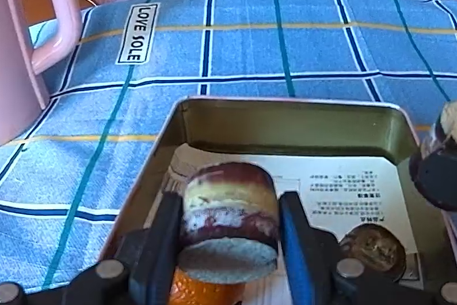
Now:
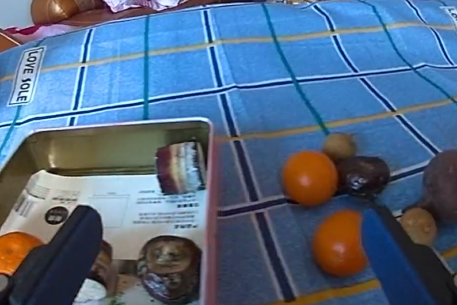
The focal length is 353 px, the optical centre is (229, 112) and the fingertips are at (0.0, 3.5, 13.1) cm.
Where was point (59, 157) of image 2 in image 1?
[211, 129]
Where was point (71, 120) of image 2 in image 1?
[202, 87]
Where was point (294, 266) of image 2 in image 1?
out of view
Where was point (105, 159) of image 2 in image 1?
[266, 137]
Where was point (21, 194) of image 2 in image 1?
[167, 171]
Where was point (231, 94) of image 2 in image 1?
[377, 81]
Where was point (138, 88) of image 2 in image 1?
[277, 61]
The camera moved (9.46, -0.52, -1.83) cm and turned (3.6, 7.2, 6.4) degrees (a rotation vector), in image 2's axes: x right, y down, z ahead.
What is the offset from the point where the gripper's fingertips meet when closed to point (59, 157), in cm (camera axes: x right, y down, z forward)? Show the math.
Same point in image 1: (211, 129)
Lens distortion: too large to triangulate
Estimated depth ~ 25.8 cm
Right of the camera ~ -13.6 cm
Down from the camera ~ 3.5 cm
Offset = (right, down, depth) - fingertips = (-13.6, 3.5, 25.8) - (0.0, 3.5, 13.1) = (-13.6, 0.0, 12.7) cm
Would closing now pinch that exact spot? no
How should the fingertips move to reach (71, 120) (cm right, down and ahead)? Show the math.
Same point in image 1: (202, 87)
Lens distortion: too large to triangulate
Estimated depth ~ 33.0 cm
Right of the camera ~ -15.9 cm
Down from the camera ~ 0.7 cm
Offset = (right, down, depth) - fingertips = (-15.9, 0.7, 33.0) - (0.0, 3.5, 13.1) = (-15.9, -2.8, 19.9) cm
Would closing now pinch that exact spot? no
